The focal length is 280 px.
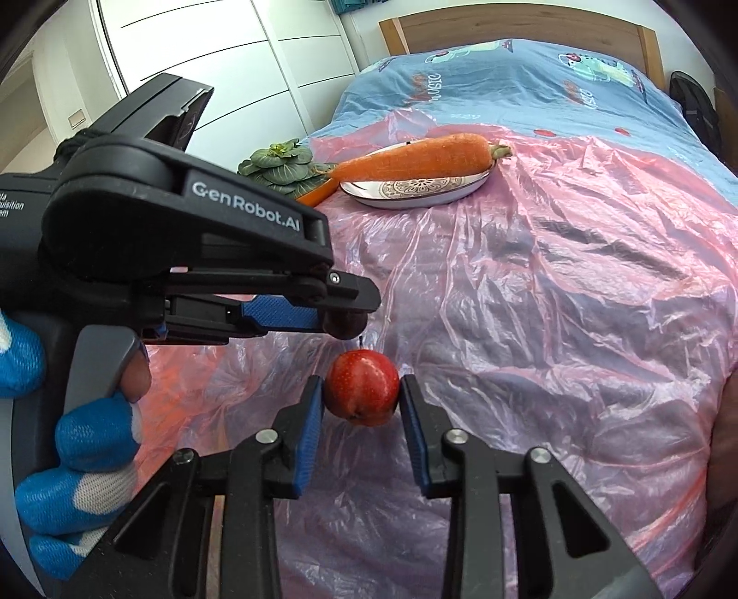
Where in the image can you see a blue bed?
(506, 73)

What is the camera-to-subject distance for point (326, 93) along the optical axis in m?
1.160

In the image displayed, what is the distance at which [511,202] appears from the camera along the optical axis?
20.4cm

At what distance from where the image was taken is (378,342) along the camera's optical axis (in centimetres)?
16.3

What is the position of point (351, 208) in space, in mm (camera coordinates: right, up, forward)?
(-10, 107, 288)

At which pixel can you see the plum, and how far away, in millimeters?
(342, 325), 146 millimeters

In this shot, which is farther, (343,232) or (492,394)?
(343,232)

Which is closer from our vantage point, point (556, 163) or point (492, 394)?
point (492, 394)

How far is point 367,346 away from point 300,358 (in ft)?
0.143

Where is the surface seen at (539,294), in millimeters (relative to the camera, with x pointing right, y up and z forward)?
(102, 8, 139)

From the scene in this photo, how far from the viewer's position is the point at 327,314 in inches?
5.75

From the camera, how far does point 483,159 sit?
0.249 meters

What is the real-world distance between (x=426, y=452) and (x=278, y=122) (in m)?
1.313

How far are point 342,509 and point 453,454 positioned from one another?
0.072 meters

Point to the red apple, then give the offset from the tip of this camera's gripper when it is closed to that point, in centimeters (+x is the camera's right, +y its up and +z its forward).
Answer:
[360,387], offset (-0.1, 0.7, -2.4)

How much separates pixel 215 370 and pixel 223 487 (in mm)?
142

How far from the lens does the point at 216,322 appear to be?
131 millimetres

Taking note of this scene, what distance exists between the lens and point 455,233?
8.04 inches

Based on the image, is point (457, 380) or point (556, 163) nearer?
point (457, 380)

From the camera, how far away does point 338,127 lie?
736 millimetres
